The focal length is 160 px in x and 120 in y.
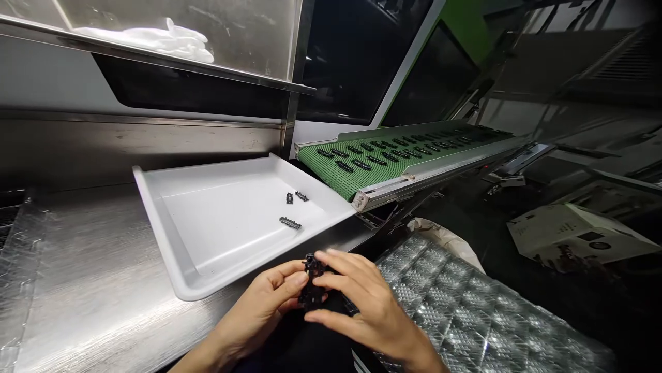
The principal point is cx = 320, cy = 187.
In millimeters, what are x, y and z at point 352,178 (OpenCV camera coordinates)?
(84, -31, 423)

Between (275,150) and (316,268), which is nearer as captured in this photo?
(316,268)

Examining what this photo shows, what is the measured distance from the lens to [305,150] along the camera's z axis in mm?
559

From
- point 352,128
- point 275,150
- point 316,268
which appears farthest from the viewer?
point 352,128

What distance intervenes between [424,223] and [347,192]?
887 mm

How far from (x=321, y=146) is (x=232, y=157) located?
35.2 cm

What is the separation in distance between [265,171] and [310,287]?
0.521m

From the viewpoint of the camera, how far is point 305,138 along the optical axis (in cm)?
72.9

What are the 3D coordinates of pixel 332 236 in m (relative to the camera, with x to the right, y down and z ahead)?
(0.045, 0.233, 0.582)

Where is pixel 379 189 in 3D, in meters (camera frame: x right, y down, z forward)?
(0.141, 0.008, 0.387)

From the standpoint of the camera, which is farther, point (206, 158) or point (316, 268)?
point (206, 158)

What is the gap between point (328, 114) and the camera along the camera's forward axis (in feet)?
3.458

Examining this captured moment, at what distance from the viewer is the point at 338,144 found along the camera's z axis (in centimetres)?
59.0

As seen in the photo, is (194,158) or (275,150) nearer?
(194,158)

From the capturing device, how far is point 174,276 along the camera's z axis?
22.4cm

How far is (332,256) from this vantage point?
8.18 inches

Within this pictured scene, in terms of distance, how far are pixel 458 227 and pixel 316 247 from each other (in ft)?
7.143

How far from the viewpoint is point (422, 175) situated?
45.2 centimetres

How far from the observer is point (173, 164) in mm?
533

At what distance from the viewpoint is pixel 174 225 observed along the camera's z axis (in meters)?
0.397

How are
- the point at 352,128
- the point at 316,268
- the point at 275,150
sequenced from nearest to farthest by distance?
1. the point at 316,268
2. the point at 275,150
3. the point at 352,128

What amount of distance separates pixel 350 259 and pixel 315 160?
38.9cm

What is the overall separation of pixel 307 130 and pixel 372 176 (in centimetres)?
53.2
